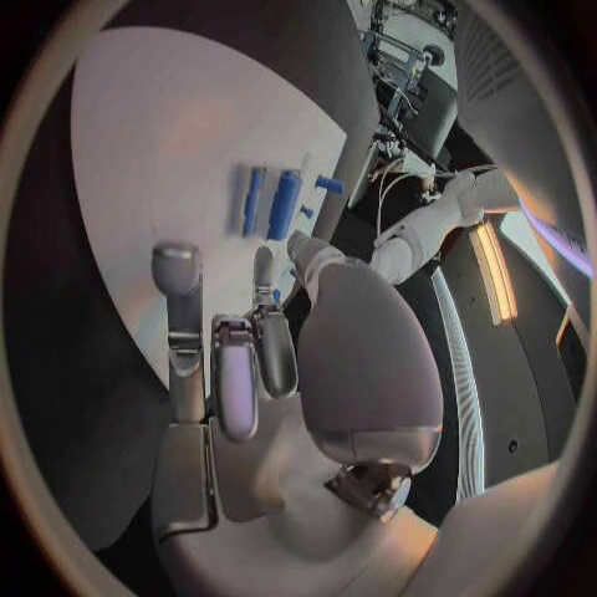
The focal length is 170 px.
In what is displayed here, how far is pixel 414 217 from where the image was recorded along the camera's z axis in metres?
0.340

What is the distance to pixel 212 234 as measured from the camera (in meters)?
0.129

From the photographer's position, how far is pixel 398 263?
33.5 centimetres

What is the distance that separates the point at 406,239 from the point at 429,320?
80.03 inches

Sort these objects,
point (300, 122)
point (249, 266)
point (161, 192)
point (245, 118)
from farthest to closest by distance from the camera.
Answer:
point (249, 266) > point (300, 122) > point (245, 118) > point (161, 192)

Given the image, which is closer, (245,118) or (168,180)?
(168,180)

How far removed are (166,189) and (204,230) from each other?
4.6 centimetres

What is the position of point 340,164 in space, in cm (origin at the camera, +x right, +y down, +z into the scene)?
(10.6, -24.7, 33.6)

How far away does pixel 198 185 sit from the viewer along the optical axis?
0.094 meters

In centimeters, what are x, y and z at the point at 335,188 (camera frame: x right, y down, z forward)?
(6.5, -14.0, 24.4)

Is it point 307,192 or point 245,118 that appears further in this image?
point 307,192

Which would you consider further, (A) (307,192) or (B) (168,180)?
(A) (307,192)

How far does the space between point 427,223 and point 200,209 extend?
1.524 feet

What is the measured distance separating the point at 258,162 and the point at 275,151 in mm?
25

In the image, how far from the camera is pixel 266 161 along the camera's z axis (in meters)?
0.140

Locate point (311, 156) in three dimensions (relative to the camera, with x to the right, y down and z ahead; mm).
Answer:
(24, -160, 204)

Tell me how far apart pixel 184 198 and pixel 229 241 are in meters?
0.066

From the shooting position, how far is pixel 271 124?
0.387 feet

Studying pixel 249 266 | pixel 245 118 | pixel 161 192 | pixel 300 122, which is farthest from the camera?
pixel 249 266

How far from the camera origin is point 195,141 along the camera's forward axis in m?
0.075

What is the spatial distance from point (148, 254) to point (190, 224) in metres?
0.035

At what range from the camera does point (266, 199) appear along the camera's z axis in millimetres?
151

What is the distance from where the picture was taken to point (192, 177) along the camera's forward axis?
0.087 meters
